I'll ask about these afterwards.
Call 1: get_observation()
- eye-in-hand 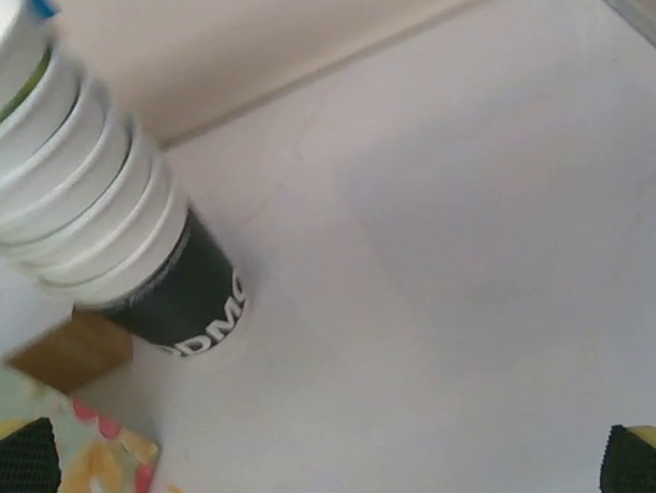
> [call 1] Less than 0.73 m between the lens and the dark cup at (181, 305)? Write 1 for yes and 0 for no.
1
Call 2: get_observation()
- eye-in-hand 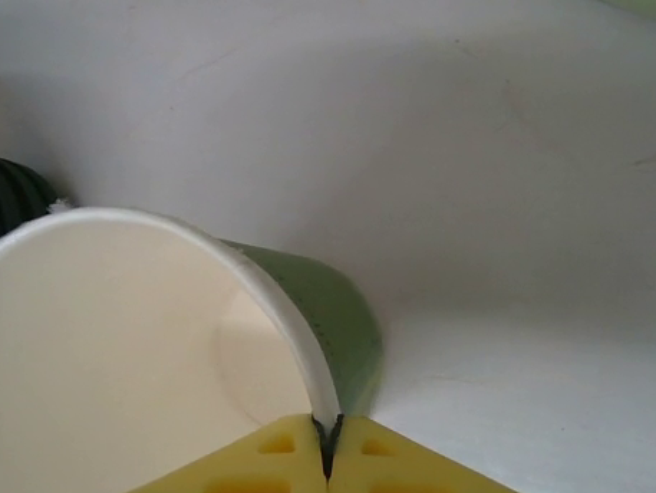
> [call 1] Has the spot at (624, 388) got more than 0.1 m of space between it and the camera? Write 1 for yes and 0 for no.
1
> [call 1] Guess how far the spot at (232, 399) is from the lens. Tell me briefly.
I'd say 0.322 m.
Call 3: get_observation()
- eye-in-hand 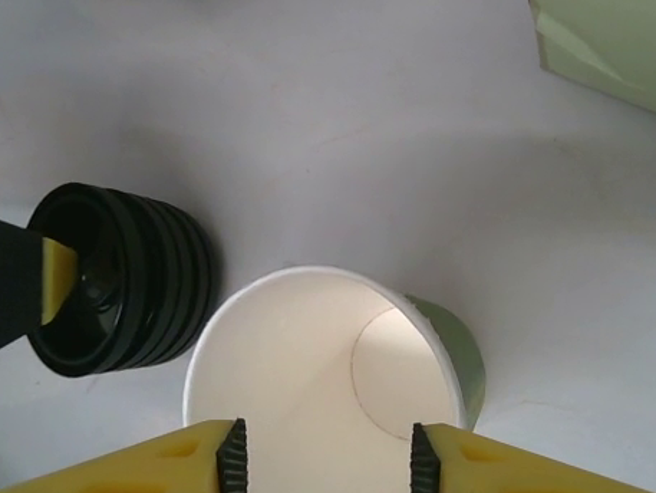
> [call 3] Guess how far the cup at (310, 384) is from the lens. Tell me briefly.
Estimated at 0.235 m.
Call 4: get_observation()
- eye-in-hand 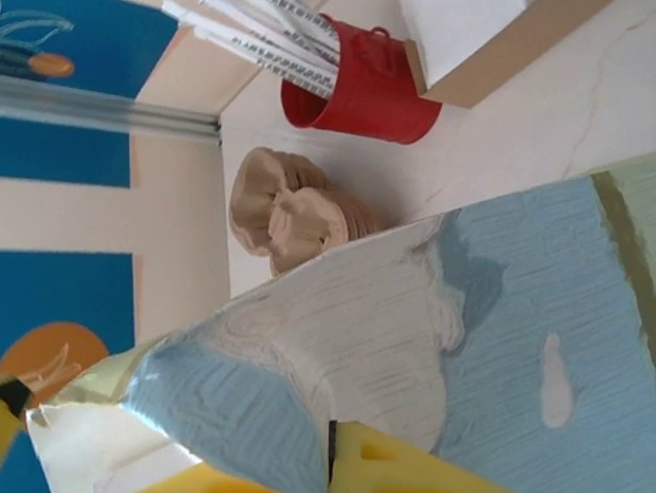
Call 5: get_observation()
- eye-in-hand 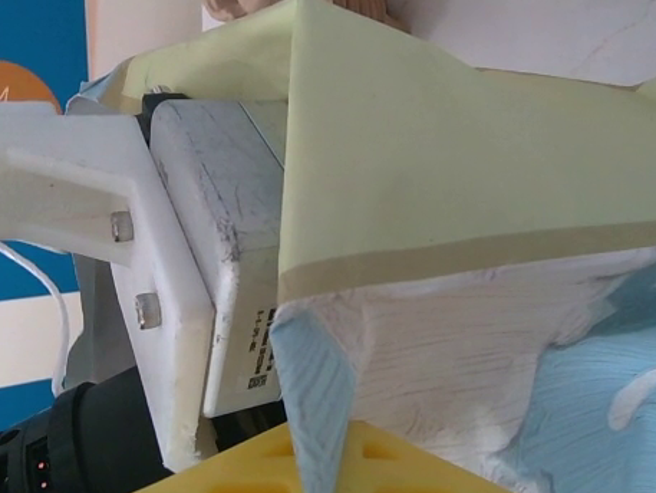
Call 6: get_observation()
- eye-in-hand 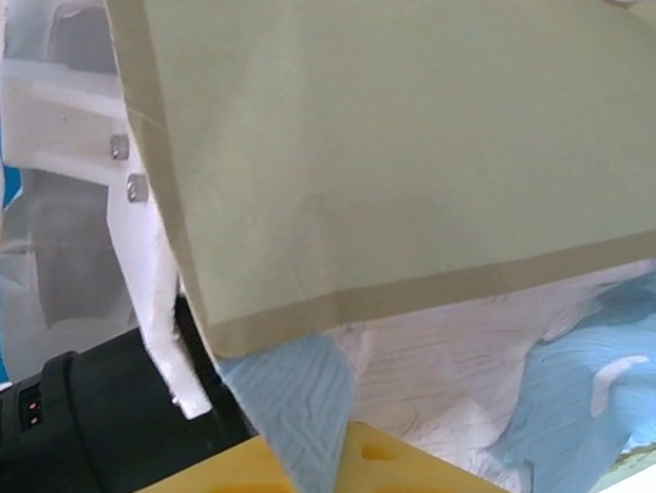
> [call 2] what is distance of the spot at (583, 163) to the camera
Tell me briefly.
Roughly 0.170 m.
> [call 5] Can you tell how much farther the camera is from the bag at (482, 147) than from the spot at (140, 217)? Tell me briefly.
0.021 m, approximately.
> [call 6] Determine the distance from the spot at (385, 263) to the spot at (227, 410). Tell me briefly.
Just about 0.079 m.
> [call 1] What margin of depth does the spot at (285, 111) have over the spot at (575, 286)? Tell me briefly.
It's 0.171 m deeper.
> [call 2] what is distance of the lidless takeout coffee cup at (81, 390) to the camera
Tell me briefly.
The camera is 0.141 m from the lidless takeout coffee cup at (81, 390).
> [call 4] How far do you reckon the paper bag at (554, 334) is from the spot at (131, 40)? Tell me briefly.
roughly 0.756 m
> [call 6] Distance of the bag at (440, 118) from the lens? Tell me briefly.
Roughly 0.100 m from the viewpoint.
